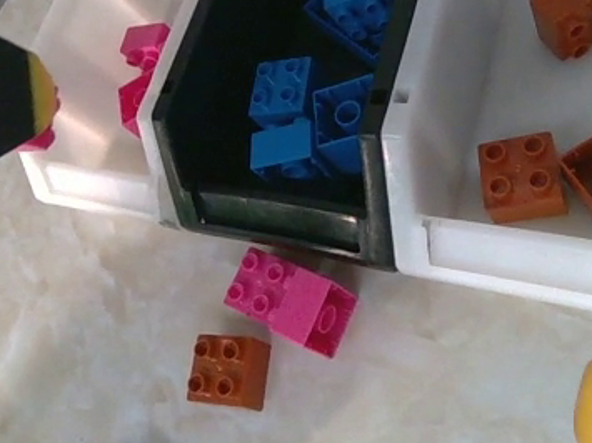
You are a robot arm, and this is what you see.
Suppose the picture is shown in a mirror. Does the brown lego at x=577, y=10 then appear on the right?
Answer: no
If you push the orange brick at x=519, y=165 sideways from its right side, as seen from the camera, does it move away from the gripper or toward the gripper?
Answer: toward the gripper
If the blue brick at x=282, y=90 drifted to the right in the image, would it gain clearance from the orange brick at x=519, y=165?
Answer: no
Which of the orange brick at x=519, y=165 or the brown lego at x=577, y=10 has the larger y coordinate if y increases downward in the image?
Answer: the orange brick
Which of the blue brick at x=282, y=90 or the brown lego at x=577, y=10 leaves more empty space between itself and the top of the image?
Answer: the blue brick
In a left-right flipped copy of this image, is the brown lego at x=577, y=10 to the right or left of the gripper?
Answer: left
